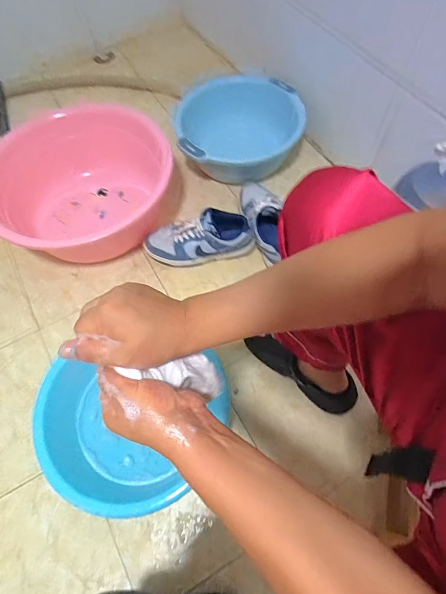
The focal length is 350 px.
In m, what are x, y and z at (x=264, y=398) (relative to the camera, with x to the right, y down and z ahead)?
(0.088, 0.219, 0.764)

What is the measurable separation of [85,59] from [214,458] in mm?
1585

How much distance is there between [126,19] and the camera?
122.8 centimetres

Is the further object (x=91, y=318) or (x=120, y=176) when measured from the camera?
(x=120, y=176)

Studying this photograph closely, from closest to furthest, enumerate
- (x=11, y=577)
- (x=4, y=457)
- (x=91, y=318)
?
(x=91, y=318) < (x=11, y=577) < (x=4, y=457)

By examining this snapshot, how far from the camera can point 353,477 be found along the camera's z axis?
0.686 metres

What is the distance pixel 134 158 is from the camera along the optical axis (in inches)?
40.13

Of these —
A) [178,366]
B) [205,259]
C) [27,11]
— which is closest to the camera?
[178,366]

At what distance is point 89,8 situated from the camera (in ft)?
3.954

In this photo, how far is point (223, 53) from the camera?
1.326 m

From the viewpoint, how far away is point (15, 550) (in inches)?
25.63

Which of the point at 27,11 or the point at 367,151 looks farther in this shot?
the point at 27,11

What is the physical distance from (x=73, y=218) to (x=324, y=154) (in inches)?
30.37

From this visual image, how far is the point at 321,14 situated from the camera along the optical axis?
88.8 cm

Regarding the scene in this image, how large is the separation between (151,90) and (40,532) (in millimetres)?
1333

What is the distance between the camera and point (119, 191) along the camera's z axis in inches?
40.79

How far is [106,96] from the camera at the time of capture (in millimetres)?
1296

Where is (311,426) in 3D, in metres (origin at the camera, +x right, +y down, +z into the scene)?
(0.184, 0.268, 0.734)

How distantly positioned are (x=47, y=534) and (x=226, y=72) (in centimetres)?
146.1

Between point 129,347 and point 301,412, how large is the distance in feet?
1.797

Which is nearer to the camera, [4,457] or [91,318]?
[91,318]

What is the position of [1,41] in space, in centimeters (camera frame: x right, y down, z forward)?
(-80.5, -92.9, 128.8)

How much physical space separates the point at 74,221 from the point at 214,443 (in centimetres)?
90.1
